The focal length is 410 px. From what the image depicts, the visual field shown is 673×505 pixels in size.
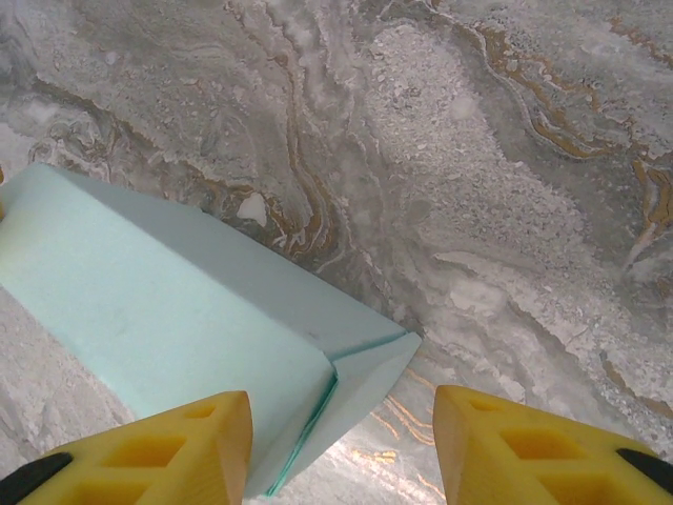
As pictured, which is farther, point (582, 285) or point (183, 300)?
point (582, 285)

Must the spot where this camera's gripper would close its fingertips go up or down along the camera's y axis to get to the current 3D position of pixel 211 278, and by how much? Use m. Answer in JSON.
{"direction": "up", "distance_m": 0.028}

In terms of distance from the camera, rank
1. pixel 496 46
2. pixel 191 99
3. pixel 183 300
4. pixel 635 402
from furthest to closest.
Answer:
pixel 191 99 > pixel 496 46 > pixel 635 402 > pixel 183 300

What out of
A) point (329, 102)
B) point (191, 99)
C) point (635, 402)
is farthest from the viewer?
point (191, 99)

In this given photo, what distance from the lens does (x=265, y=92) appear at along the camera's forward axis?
0.248m

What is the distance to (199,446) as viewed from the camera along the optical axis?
6.6 centimetres

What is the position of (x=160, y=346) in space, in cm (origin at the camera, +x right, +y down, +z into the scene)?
(-5.1, 2.7, 11.7)

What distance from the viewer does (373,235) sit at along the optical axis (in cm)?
21.3

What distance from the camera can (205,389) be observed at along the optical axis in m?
0.111

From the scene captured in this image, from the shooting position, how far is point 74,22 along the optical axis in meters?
0.324

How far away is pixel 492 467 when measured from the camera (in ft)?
0.199

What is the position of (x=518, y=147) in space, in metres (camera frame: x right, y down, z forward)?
(0.084, -0.049, 0.190)

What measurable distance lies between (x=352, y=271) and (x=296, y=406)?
4.61 inches

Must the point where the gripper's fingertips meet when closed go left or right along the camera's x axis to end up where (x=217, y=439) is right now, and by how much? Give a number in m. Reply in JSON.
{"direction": "left", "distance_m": 0.022}

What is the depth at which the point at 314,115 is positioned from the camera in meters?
0.233

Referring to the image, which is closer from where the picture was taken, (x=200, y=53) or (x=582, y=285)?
(x=582, y=285)

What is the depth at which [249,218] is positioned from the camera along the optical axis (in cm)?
24.4

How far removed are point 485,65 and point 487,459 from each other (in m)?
0.191

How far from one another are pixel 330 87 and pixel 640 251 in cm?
17.1

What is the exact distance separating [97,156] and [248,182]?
138 mm

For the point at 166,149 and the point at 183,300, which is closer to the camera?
the point at 183,300

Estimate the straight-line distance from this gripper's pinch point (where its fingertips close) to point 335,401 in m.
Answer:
0.026

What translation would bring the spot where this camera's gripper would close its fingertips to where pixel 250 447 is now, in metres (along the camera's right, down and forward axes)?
(-0.021, 0.010, 0.003)

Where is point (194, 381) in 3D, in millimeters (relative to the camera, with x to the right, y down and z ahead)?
(-39, 35, 112)

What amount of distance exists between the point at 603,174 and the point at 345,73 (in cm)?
13.9

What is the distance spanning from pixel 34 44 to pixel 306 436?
40.5 cm

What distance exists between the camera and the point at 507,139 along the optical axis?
0.631 ft
